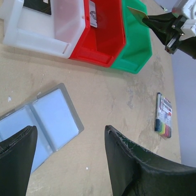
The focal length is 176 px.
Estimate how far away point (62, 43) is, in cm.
30.0
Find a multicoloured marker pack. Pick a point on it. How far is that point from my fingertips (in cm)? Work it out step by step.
Where the fingertips would meet: pixel (70, 129), depth ~ 14.8 cm
Multicoloured marker pack: pixel (163, 120), depth ~ 60.7 cm
Ahead = object depth - fingertip depth = 60.7 - 14.8 = 45.9 cm
Right of the fingertips ~ 30.0 cm
Down from the fingertips ~ 4.8 cm
Straight-line distance = sqrt(ahead**2 + right**2 + down**2) = sqrt(45.9**2 + 30.0**2 + 4.8**2) = 55.0 cm
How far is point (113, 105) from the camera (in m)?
0.45
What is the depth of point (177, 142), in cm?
70.1
